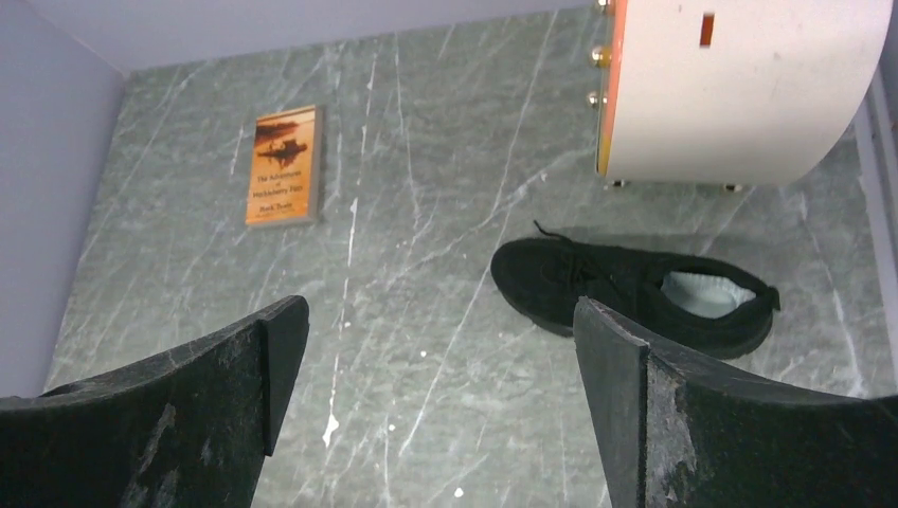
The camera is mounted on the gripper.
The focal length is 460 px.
Question: How big is the gap between the gripper tips and the all-black knit sneaker at (687, 295)?
Answer: 35.6 centimetres away.

